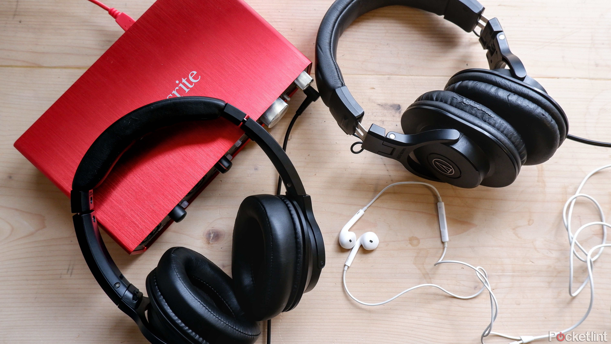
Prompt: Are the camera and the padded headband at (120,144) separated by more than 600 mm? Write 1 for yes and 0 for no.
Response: 0

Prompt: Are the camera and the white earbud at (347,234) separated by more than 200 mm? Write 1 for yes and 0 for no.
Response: 1

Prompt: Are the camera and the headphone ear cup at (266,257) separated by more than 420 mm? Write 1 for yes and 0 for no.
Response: 0

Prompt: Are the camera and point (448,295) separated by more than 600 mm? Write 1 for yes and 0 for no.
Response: 0

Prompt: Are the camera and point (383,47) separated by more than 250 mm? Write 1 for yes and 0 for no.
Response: 1

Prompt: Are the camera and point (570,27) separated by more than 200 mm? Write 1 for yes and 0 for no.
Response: 1

